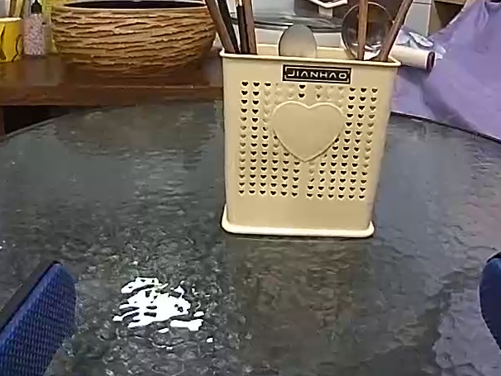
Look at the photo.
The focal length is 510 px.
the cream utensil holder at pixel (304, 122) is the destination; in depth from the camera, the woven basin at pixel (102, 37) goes closer
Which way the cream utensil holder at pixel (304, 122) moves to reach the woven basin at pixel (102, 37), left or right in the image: left.
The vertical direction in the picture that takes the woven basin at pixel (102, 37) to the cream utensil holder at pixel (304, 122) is down.
